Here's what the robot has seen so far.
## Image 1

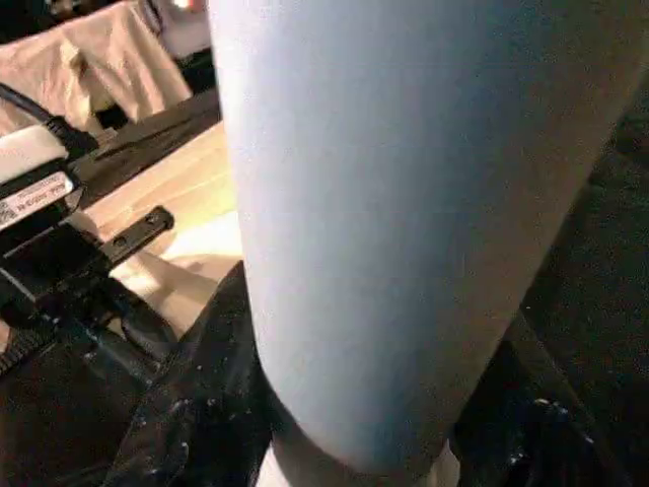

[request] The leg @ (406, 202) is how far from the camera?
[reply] 1.7 inches
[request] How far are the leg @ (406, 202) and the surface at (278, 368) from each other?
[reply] 1.5 inches
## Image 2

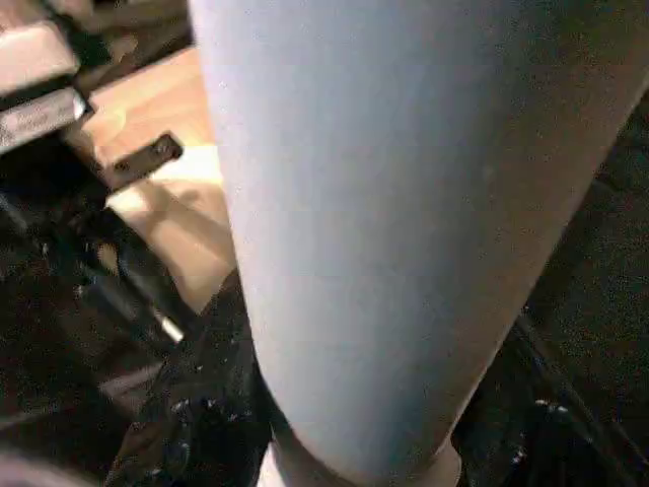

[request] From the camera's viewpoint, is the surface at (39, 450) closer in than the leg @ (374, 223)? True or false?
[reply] false
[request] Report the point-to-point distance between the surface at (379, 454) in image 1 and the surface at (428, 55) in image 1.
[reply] 2.7 inches
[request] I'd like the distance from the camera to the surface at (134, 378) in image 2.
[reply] 8.4 inches
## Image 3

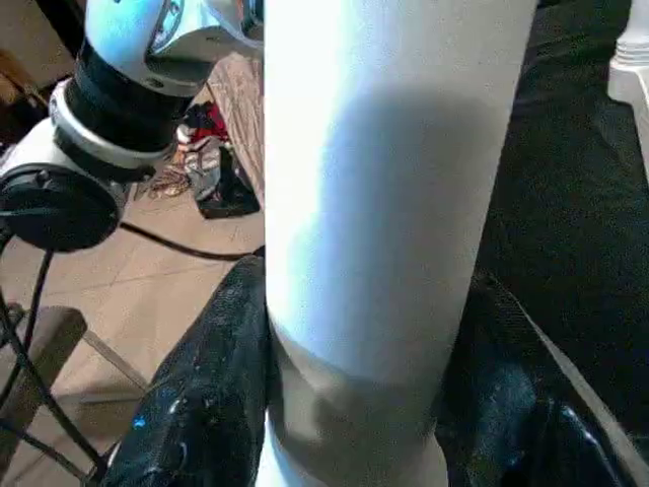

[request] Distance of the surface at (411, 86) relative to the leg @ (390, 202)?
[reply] 0.6 inches
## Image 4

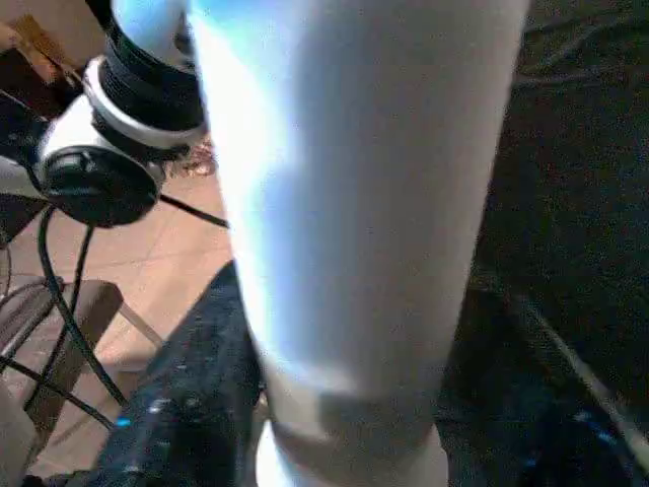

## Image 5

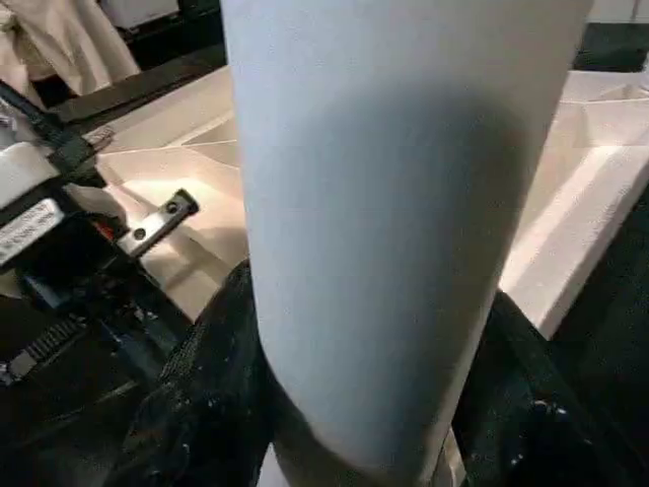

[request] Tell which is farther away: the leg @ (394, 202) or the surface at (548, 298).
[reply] the surface at (548, 298)
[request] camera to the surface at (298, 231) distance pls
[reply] 2.1 inches
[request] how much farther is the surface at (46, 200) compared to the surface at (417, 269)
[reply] 3.6 inches
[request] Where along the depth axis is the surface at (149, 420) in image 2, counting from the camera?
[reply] 2.5 inches
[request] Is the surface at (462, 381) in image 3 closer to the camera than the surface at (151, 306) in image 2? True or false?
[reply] true
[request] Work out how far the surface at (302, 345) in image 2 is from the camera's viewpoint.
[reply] 2.4 inches
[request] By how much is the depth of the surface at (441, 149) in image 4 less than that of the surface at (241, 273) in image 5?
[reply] 1.4 inches
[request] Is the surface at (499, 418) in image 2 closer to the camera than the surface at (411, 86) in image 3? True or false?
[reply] false
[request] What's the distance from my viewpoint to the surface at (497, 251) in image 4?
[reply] 13.0 inches
